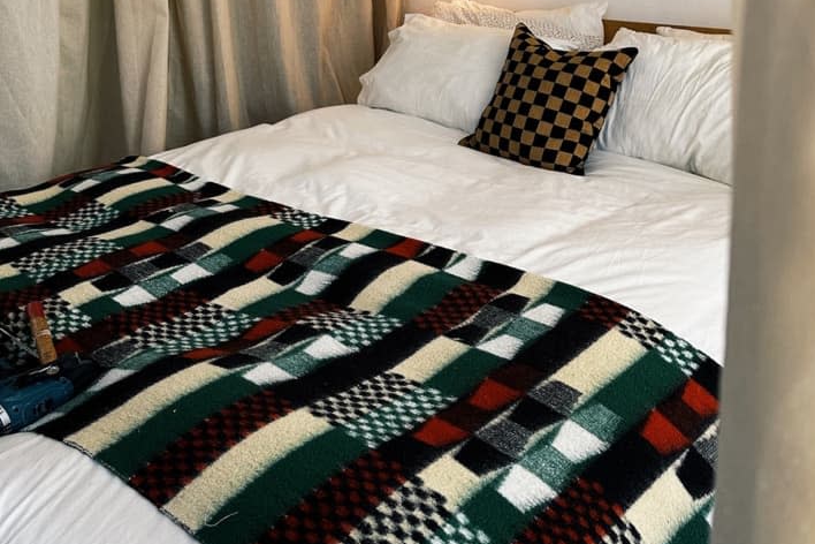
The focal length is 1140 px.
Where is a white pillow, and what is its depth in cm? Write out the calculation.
Location: (537, 20)
Edges: (434, 8), (603, 28)
Apparent size = √((603 - 434)² + (28 - 8)²) = 170 px
True size ≈ 59.3 cm
Distance = focal length · true size / apparent size = 1140 · 59.3 / 170 = 397.7 cm
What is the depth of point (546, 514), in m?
2.048
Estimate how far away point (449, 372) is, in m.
2.319
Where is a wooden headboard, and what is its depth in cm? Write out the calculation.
Location: (650, 27)
Edges: (604, 25), (729, 29)
Apparent size = √((729 - 604)² + (29 - 25)²) = 125 px
True size ≈ 43.3 cm
Distance = focal length · true size / apparent size = 1140 · 43.3 / 125 = 394.9 cm
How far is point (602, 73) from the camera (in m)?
3.416
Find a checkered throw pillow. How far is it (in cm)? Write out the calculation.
Location: (549, 103)
Edges: (479, 151), (633, 48)
Apparent size = √((633 - 479)² + (151 - 48)²) = 185 px
True size ≈ 55.7 cm
Distance = focal length · true size / apparent size = 1140 · 55.7 / 185 = 343.2 cm
